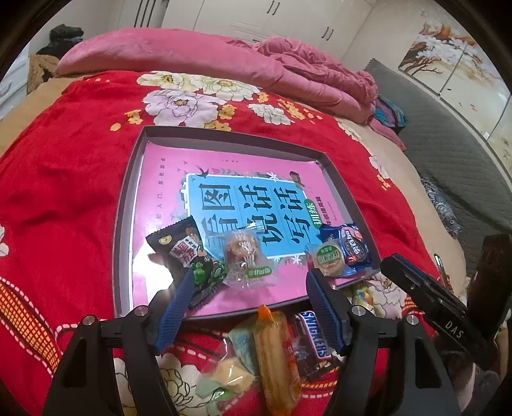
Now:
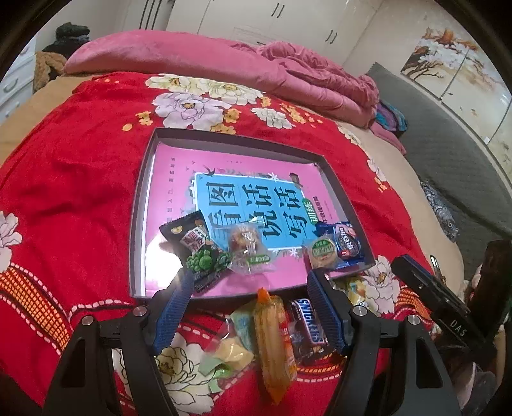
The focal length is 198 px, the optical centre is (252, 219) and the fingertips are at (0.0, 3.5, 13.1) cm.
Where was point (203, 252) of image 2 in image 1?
[195, 264]
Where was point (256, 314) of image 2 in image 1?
[257, 333]
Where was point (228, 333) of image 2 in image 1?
[226, 354]
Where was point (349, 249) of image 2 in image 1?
[356, 254]
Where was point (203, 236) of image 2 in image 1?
[195, 246]
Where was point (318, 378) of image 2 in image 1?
[324, 393]
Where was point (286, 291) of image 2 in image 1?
[290, 305]
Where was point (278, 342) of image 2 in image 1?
[282, 363]
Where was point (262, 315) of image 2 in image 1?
[263, 334]
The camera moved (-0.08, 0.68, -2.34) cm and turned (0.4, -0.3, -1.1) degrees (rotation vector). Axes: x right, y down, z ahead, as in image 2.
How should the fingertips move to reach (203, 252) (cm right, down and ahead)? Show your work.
Match in image 1: (195, 264)
Lens distortion: too large to triangulate
Depth by eye ≈ 17.3 cm
Right of the camera = (x − centre x) × depth / focal length = (203 − 252) × 17.3 / 198 = -4.3 cm
Down from the camera = (y − centre y) × depth / focal length = (252 − 219) × 17.3 / 198 = 2.9 cm
From the fingertips = (right, down, depth) − fingertips = (-4.3, 2.9, 17.3) − (0.0, 3.5, 13.1) = (-4.3, -0.6, 4.2) cm
Between the fingers? no
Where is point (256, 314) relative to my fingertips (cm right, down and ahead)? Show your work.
Match in image 1: (257, 333)
Lens distortion: too large to triangulate
Depth by eye ≈ 15.3 cm
Right of the camera ≈ 0.4 cm
Down from the camera ≈ 8.0 cm
From the fingertips = (right, down, depth) − fingertips = (0.4, 8.0, 15.3) − (0.0, 3.5, 13.1) = (0.4, 4.5, 2.2) cm
Between the fingers? no
